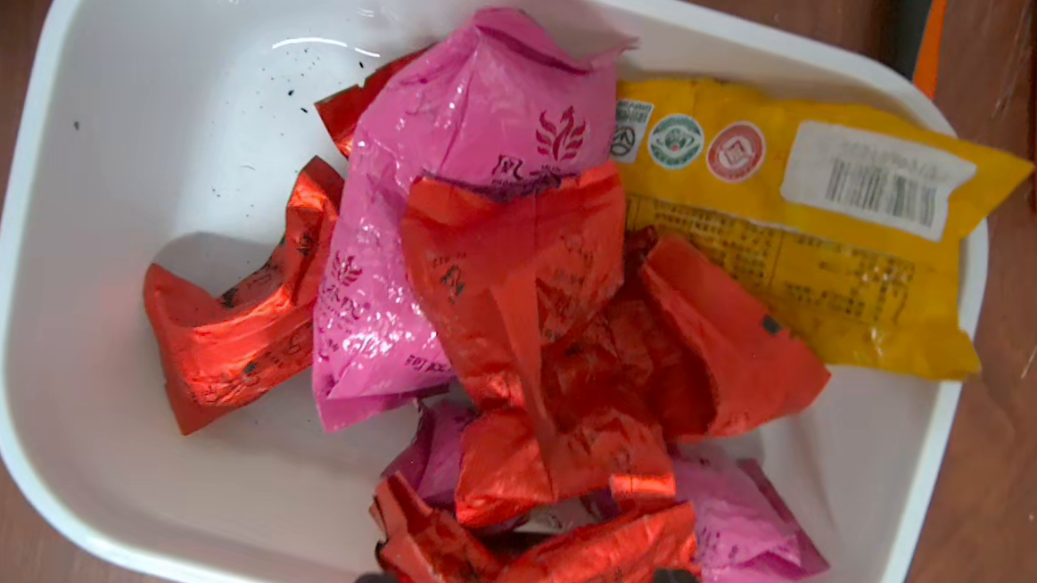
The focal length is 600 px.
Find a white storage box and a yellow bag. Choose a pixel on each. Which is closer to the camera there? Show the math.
White storage box: pixel (239, 1), depth ≈ 18.6 cm
Yellow bag: pixel (834, 201), depth ≈ 14.6 cm
Depths: 14.6 < 18.6
Closer to the camera: yellow bag
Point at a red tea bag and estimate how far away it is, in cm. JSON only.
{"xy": [239, 339], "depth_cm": 18.0}
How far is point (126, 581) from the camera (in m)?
0.219
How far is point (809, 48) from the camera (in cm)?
15.6
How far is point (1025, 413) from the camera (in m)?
0.229
